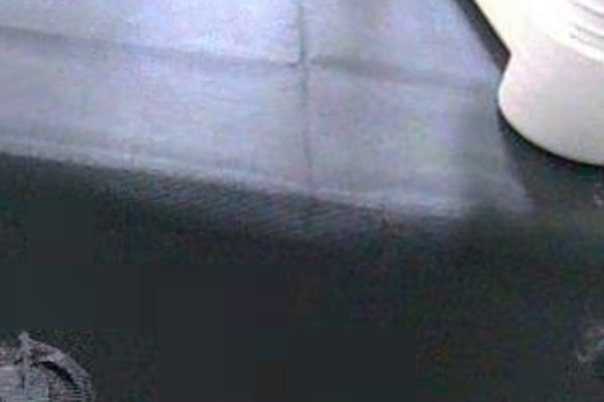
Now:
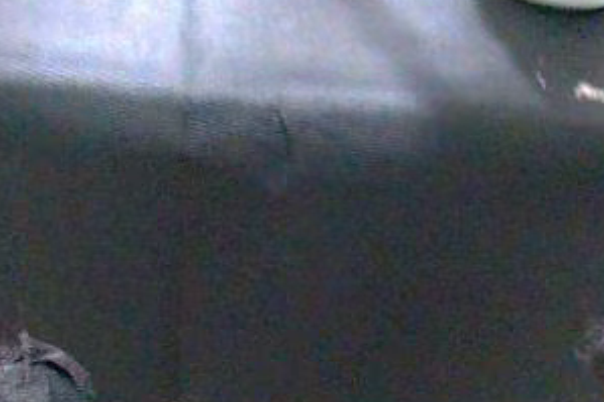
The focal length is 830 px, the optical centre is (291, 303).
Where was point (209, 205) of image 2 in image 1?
[310, 280]
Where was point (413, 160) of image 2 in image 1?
[478, 256]
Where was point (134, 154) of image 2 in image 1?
[256, 236]
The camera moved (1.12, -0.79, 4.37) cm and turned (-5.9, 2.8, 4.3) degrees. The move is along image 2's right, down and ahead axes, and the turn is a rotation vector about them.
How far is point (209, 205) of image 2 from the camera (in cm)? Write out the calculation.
Same point in image 1: (310, 280)
Lens distortion: small
With the camera's turn undone = (310, 280) rotated by (5.9, -2.8, -4.3) degrees = (264, 194)
Parallax in x = 264 - 209 = 55 px
Pixels from centre = 264 - 291 = -27 px
Depth = (focal length * move right - pixels from centre * move ahead) / parallax = (830 * 1.12 - (-27) * 4.37) / 55 = (929.6 - (-117.99)) / 55 = 1047.59 / 55 = 19.0 cm
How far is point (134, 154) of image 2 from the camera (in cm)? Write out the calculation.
Same point in image 1: (256, 236)
Lens distortion: small
With the camera's turn undone = (256, 236) rotated by (5.9, -2.8, -4.3) degrees = (206, 153)
Parallax in x = 206 - 134 = 72 px
Pixels from centre = 206 - 291 = -85 px
Depth = (focal length * move right - pixels from centre * move ahead) / parallax = (830 * 1.12 - (-85) * 4.37) / 72 = (929.6 - (-371.45)) / 72 = 1301.05 / 72 = 18.1 cm
